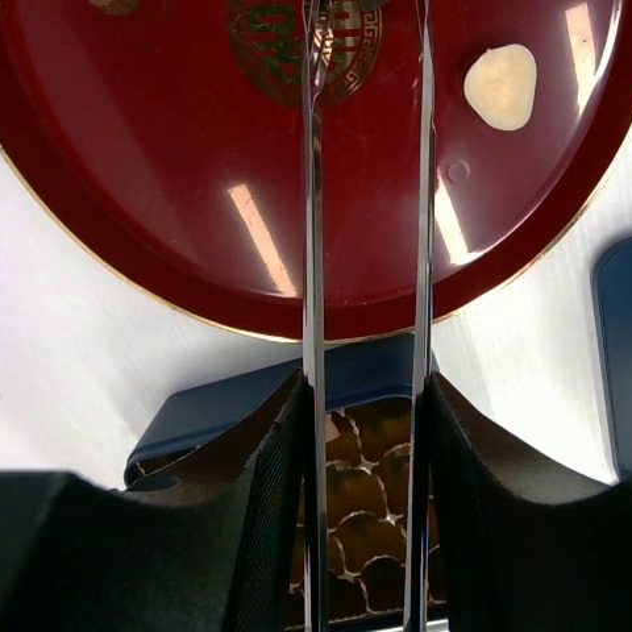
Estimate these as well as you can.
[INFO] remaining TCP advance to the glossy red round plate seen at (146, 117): 15.5 cm
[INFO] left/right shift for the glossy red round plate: 10.8 cm to the left
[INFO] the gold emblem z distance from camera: 22.9 cm
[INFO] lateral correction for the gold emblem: left
